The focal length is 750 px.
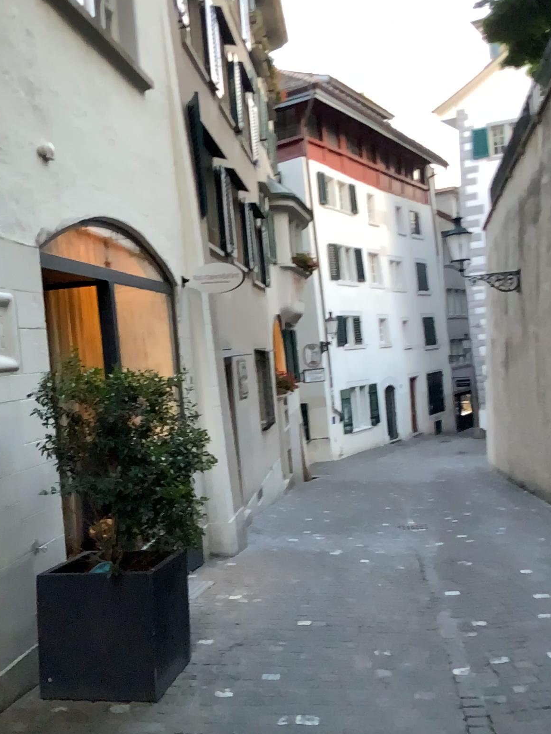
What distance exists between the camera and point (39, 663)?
371 cm

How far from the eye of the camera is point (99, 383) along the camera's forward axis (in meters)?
3.58

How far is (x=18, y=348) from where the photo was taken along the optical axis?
3.95m

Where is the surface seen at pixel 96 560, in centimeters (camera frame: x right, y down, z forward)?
(-90, 97, 375)

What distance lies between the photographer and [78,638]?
3656mm

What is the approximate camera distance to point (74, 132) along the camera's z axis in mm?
4891

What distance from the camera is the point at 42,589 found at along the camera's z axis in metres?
3.72

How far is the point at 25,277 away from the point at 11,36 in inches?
52.1

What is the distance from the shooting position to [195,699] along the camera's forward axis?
3.57m

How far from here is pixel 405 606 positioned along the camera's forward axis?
4892 millimetres

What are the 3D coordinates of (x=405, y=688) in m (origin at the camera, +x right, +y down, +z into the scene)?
(0.61, 1.53, 3.57)

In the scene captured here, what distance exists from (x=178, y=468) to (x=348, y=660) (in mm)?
1371

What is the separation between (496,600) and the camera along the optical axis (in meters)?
4.86

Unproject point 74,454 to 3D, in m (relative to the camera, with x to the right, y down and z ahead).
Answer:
(-0.98, 0.43, 3.68)
